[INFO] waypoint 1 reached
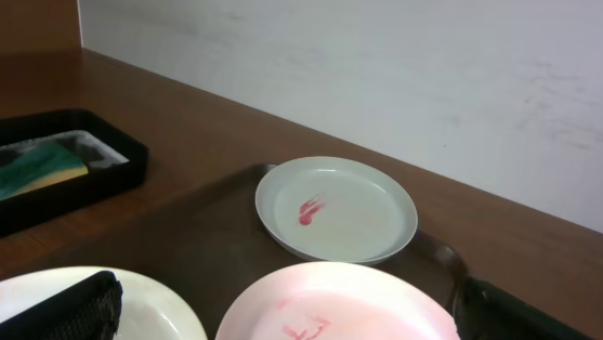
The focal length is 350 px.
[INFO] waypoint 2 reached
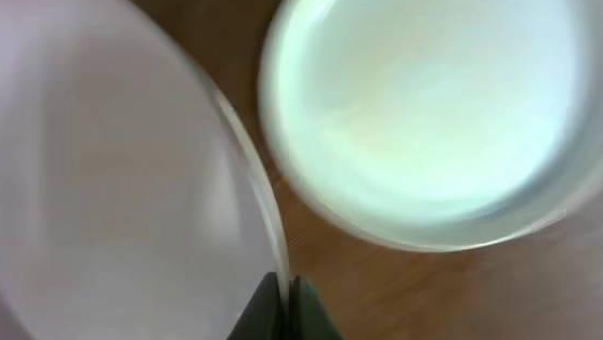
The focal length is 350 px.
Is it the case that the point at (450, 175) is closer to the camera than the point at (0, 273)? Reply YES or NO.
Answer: NO.
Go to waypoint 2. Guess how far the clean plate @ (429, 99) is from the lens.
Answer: 8.2 inches.
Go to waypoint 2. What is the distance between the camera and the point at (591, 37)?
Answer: 7.2 inches.
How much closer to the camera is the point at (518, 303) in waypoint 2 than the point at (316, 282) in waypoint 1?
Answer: 4.7 inches.
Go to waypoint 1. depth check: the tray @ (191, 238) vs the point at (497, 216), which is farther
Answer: The point at (497, 216).
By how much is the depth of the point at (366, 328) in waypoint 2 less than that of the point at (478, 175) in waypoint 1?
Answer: 14.3 inches.
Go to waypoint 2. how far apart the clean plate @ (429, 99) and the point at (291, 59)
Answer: 3.4 inches.
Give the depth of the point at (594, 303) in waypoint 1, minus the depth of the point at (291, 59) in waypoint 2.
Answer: 6.9 inches.
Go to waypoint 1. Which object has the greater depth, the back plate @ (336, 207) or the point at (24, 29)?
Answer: The point at (24, 29).
